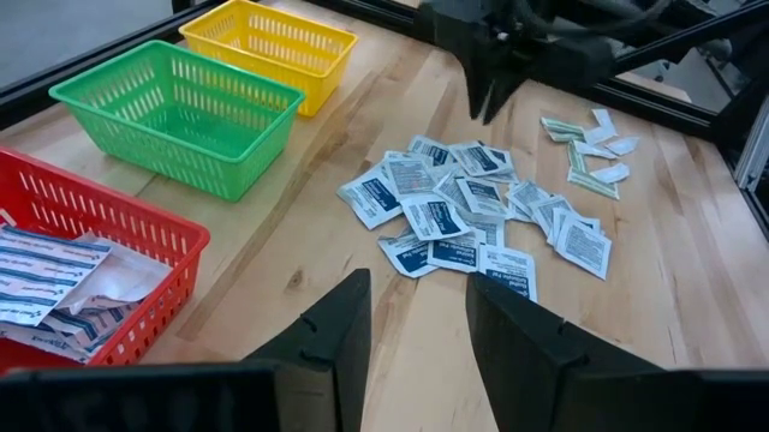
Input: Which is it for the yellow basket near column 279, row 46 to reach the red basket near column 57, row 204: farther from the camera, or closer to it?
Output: Closer
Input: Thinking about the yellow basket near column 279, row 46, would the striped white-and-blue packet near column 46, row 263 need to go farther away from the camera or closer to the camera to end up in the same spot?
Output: Farther
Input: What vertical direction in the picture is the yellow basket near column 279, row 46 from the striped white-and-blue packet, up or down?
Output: Up
